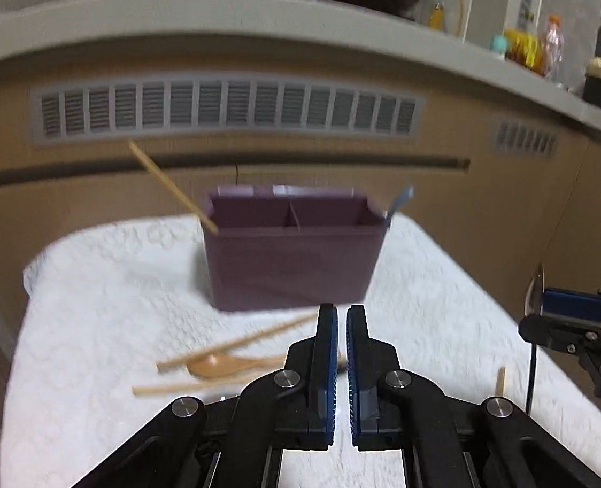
Of the spot at pixel <73, 188> and the spot at pixel <452, 364>, the one sitting further away is the spot at pixel <73, 188>.
From the lens, the spot at pixel <251, 17> is about 31.6 centimeters away.
From the lens, the spot at pixel <517, 334> is about 34.4 centimeters away.
